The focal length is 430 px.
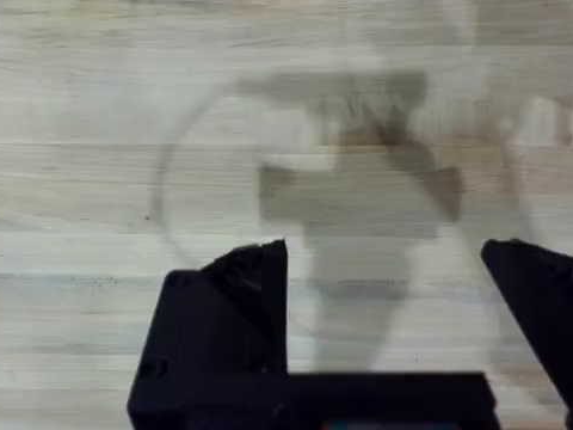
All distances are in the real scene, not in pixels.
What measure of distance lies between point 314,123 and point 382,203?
0.104m

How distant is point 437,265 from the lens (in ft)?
1.455

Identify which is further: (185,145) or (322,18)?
(185,145)

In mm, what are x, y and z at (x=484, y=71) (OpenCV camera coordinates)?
(185, -134, 407)

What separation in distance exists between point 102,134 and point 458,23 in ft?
1.174

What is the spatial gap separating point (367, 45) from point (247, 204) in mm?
190

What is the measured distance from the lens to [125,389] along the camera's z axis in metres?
0.488

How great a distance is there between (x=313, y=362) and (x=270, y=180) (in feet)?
0.666

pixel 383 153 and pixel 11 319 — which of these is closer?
pixel 383 153

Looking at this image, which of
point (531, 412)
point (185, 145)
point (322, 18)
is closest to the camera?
point (322, 18)

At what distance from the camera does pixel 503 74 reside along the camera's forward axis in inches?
16.02

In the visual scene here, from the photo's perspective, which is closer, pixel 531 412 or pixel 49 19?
pixel 49 19

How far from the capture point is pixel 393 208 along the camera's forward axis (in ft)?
1.427

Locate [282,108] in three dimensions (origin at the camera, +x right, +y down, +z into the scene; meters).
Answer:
(-0.004, -0.104, 0.423)

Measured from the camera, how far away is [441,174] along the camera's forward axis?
0.426 m

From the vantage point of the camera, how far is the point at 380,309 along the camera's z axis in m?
0.455

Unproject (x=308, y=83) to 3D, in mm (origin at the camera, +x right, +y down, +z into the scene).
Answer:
(21, -126, 417)

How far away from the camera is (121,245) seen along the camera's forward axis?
457 mm

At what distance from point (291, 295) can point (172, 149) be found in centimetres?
19.3

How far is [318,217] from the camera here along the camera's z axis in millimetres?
441

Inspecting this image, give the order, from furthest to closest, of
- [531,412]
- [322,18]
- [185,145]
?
[531,412] > [185,145] > [322,18]

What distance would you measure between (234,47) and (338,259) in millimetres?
232

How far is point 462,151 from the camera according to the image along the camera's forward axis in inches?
16.59
